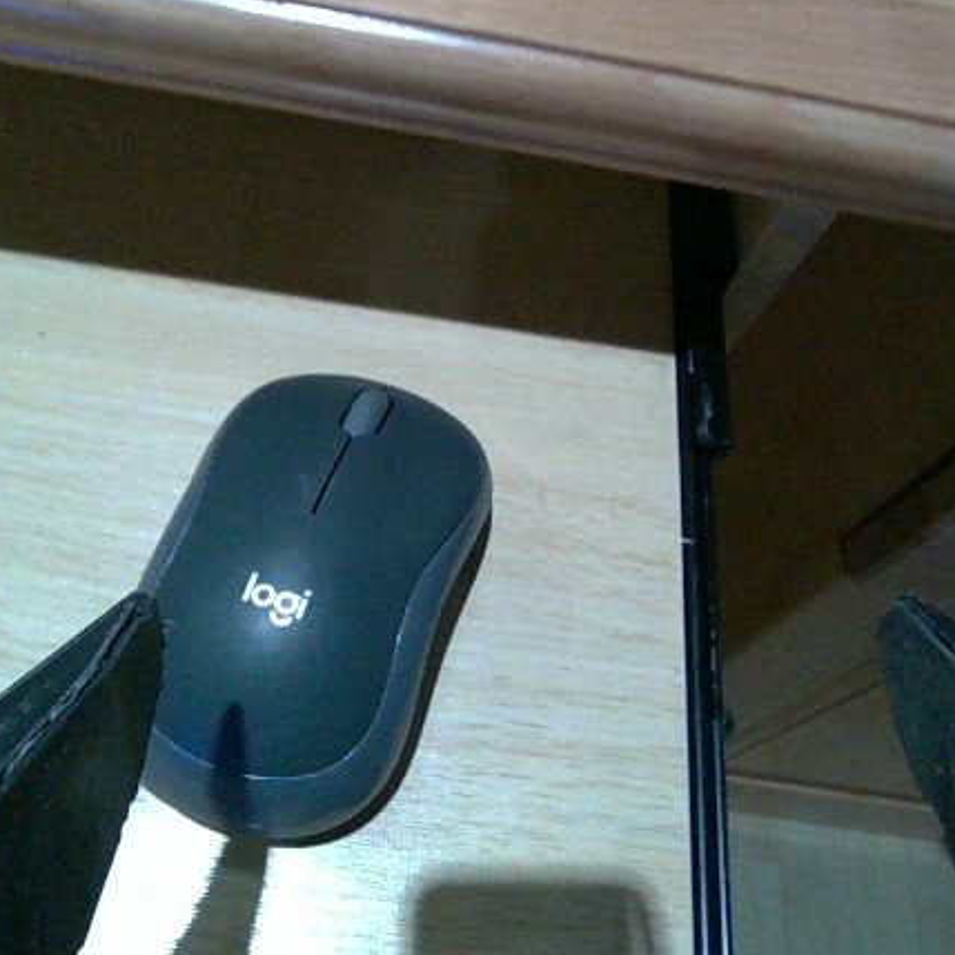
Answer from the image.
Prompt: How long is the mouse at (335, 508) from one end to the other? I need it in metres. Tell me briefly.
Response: 0.09 meters or so.

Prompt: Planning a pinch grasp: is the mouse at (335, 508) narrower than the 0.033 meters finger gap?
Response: No.

